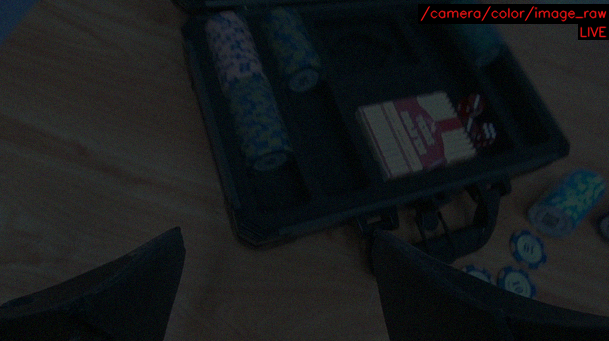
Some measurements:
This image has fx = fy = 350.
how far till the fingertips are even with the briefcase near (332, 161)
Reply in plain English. About 12.9 centimeters.
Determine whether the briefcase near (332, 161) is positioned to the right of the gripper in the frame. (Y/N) Y
